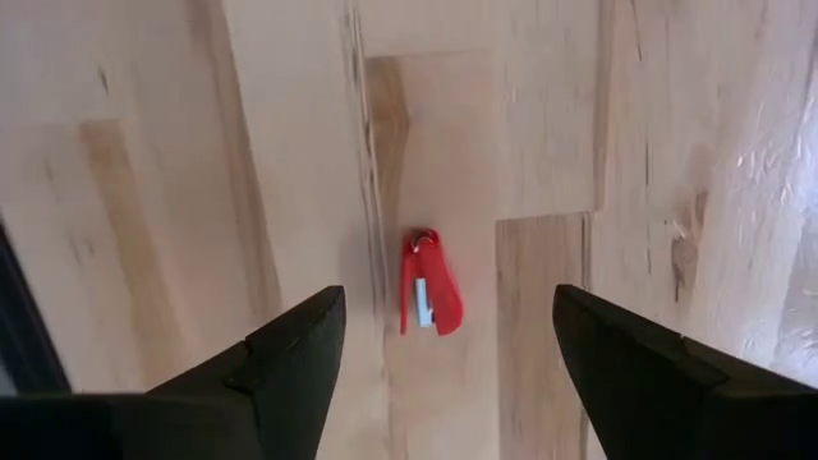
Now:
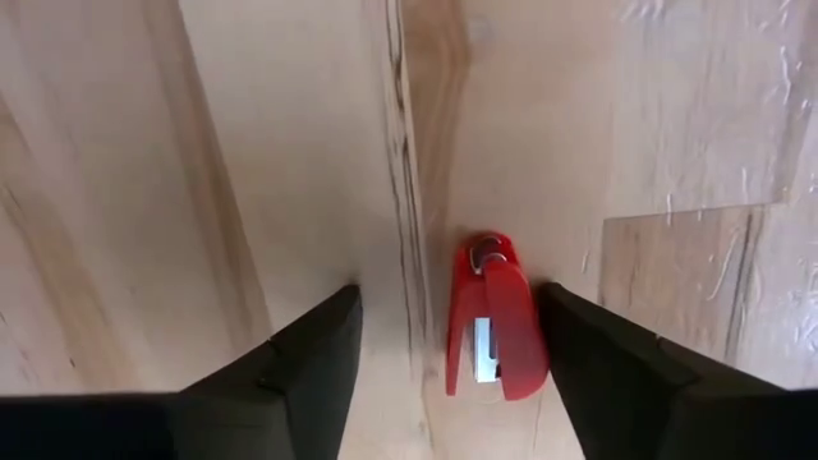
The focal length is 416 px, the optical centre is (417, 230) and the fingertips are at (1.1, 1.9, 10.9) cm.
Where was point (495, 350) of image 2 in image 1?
[430, 302]
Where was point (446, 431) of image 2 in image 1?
[400, 367]
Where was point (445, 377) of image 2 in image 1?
[400, 322]
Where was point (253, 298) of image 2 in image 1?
[271, 280]
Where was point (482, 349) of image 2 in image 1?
[421, 300]
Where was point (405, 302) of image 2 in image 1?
[372, 279]
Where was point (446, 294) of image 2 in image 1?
[398, 271]
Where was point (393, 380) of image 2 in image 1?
[363, 338]
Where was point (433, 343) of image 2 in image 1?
[390, 305]
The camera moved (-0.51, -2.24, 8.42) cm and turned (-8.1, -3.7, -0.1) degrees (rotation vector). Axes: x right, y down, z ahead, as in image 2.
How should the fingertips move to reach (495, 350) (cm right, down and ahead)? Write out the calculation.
Match in image 1: (430, 302)
Lens distortion: small
Without the rotation = (430, 302) rotated by (8.1, 3.7, 0.1) degrees = (457, 243)
Parallax in y = 243 − 350 = -107 px
Pixels from centre = 243 − 230 = 13 px
Depth = (focal length × move down − pixels from centre × move ahead) ÷ parallax = (416 × (-2.24) − 13 × 8.42) ÷ (-107) = (-931.84 − 109.46) ÷ (-107) = -1041.3 ÷ (-107) = 9.7 cm
Right of the camera = (x − centre x) × depth ÷ focal length = (495 − 417) × 9.7 ÷ 416 = 1.8 cm
Down from the camera = (y − centre y) × depth ÷ focal length = (350 − 230) × 9.7 ÷ 416 = 2.8 cm
Offset = (right, down, depth) − fingertips = (1.8, 2.8, 9.7) − (1.1, 1.9, 10.9) = (0.7, 0.9, -1.2) cm
Is that point where the fingertips would close? yes
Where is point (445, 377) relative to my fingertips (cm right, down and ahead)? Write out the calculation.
Match in image 1: (400, 322)
Lens distortion: small
Without the rotation = (400, 322) rotated by (8.1, 3.7, 0.1) degrees = (427, 262)
Parallax in y = 262 − 377 = -115 px
Pixels from centre = 262 − 230 = 32 px
Depth = (focal length × move down − pixels from centre × move ahead) ÷ parallax = (416 × (-2.24) − 32 × 8.42) ÷ (-115) = (-931.84 − 269.44) ÷ (-115) = -1201.28 ÷ (-115) = 10.4 cm
Right of the camera = (x − centre x) × depth ÷ focal length = (445 − 417) × 10.4 ÷ 416 = 0.7 cm
Down from the camera = (y − centre y) × depth ÷ focal length = (377 − 230) × 10.4 ÷ 416 = 3.7 cm
Offset = (right, down, depth) − fingertips = (0.7, 3.7, 10.4) − (1.1, 1.9, 10.9) = (-0.4, 1.8, -0.5) cm
Is that point where the fingertips would close? maybe
